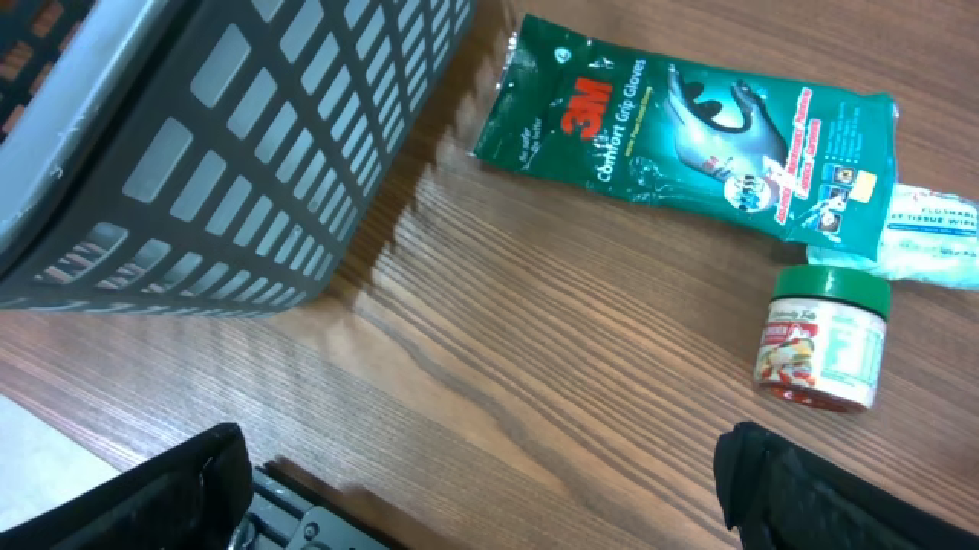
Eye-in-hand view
Shift the hand to face the grey slatted basket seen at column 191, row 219: how much over and up or down?
Left by 11.0cm, then up by 1.1cm
How far left/right must the TCP travel to sit in line with the small jar?
Right by 20.5cm
In the direction the gripper is pointing, how far off is the grey slatted basket?
10.2cm
How far off is the green packet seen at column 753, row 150 from the hand's fingertips?
35.9cm
Robot, how far forward along the approach axis is the small jar from your fingertips?
18.4cm
